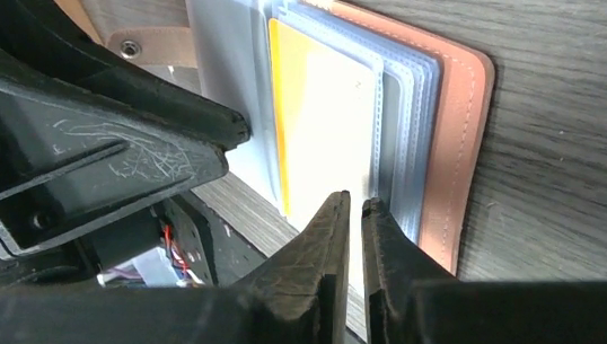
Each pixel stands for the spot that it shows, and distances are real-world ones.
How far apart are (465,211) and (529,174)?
0.023 metres

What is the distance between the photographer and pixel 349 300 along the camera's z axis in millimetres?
223

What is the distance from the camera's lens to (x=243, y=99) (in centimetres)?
20.9

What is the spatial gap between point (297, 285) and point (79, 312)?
48mm

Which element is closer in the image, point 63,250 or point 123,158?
point 123,158

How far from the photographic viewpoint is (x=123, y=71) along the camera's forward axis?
0.682 feet

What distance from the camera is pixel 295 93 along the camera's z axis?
169 millimetres

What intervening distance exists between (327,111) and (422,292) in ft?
0.394

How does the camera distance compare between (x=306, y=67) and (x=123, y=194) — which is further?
(x=123, y=194)

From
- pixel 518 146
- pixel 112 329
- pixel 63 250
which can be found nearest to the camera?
pixel 112 329

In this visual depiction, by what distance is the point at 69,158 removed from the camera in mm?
184

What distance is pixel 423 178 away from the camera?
138mm

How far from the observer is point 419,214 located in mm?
145

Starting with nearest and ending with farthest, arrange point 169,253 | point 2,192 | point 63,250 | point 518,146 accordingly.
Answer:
1. point 518,146
2. point 2,192
3. point 63,250
4. point 169,253

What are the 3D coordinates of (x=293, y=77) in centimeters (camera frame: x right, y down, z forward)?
(-0.3, -3.2, 16.6)

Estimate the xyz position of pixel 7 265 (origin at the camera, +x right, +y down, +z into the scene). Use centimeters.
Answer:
(-19.4, 6.1, 35.0)

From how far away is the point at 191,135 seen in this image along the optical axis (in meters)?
0.179

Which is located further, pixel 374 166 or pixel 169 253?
pixel 169 253

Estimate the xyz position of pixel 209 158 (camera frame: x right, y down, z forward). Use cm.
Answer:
(-3.3, -0.5, 18.0)

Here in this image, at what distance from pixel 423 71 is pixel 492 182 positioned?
3.5cm

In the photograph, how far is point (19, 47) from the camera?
0.690 feet

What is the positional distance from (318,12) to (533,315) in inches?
5.30

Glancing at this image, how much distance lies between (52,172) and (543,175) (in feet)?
0.524
